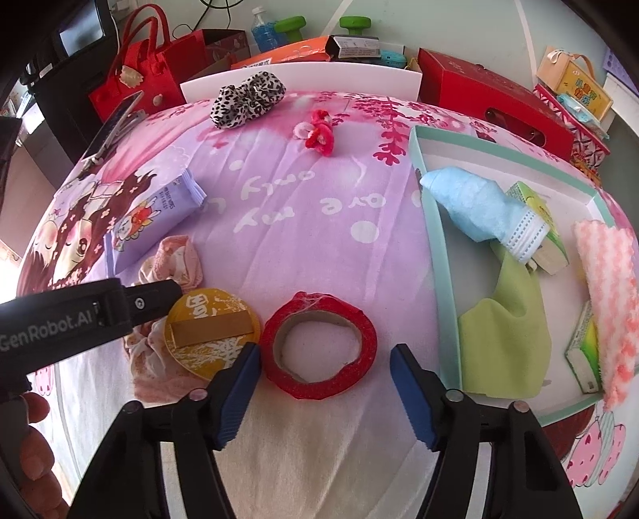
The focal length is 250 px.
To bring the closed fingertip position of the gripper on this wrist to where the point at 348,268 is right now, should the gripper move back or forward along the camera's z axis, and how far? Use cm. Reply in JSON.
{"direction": "forward", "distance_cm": 1.9}

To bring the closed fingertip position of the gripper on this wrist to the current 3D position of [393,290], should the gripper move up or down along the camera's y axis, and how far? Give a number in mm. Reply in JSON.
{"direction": "up", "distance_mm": 31}

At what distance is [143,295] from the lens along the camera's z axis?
9.8 cm

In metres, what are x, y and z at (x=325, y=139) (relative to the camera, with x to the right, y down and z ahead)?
(0.001, -0.120, 0.182)

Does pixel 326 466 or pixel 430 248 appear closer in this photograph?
pixel 326 466

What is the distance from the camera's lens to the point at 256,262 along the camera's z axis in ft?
0.500

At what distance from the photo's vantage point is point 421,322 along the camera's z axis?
0.133 meters

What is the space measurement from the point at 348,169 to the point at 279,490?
9.03 inches

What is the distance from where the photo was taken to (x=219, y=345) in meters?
0.111

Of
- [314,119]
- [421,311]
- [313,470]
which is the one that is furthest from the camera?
[314,119]

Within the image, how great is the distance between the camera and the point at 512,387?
0.091m

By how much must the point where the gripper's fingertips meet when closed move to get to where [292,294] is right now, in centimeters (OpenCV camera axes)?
(-2.0, -2.9, 1.3)

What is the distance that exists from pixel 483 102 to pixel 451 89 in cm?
6.4

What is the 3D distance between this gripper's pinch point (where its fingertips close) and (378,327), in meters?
0.031

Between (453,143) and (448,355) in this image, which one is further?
(453,143)

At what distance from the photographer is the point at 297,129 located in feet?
0.616

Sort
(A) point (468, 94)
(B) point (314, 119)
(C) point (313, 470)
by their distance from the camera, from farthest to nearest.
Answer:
(A) point (468, 94), (B) point (314, 119), (C) point (313, 470)

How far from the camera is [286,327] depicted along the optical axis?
4.97 inches

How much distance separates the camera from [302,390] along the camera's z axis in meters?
0.107

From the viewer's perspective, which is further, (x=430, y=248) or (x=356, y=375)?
(x=430, y=248)

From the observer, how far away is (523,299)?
0.314 ft

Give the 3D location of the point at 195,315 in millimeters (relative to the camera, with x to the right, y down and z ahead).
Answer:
(-65, 17, 113)

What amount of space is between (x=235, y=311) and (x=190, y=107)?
38.2 centimetres

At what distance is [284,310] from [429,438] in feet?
0.295

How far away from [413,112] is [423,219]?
18.5 cm

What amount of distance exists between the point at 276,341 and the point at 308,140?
6.43 inches

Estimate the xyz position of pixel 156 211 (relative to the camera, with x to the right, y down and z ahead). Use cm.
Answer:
(-13.1, -5.5, 15.4)
